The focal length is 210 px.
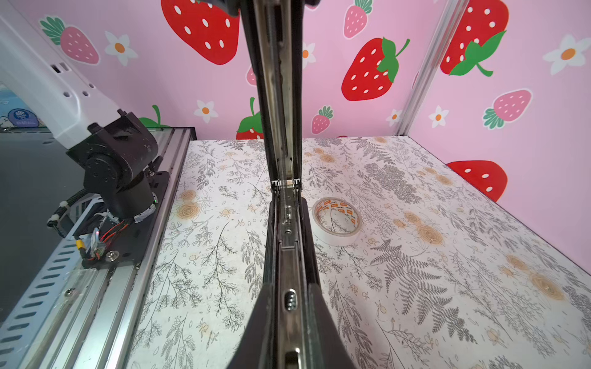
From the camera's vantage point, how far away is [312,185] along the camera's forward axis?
47.1 cm

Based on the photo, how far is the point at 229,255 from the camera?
32.1 cm

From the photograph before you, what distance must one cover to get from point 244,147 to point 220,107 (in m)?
0.140

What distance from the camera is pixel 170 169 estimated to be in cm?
46.1

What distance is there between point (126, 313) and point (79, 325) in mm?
45

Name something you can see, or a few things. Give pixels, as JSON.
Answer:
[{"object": "stapler", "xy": [277, 95]}]

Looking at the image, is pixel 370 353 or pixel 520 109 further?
pixel 520 109

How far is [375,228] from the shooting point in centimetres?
39.2

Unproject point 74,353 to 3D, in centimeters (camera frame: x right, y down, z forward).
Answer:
(-22.9, 17.3, 21.8)

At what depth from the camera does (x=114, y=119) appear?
0.276 m

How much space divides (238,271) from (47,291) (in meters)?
0.229

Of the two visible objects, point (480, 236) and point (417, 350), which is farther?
point (480, 236)

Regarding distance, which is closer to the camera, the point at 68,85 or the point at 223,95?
the point at 68,85

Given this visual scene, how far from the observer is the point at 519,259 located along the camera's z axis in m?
0.370

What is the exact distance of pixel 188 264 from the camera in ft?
0.995

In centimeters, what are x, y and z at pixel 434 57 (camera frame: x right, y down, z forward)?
(43.6, -35.1, 63.2)

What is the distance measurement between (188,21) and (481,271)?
2.437 ft

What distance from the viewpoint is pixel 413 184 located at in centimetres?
51.4
